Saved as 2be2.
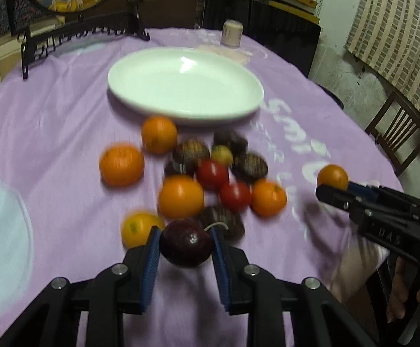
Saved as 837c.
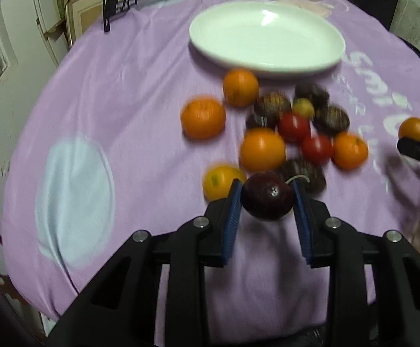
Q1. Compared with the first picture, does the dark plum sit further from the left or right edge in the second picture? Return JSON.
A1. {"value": "left"}

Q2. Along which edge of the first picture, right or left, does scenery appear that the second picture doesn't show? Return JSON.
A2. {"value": "right"}

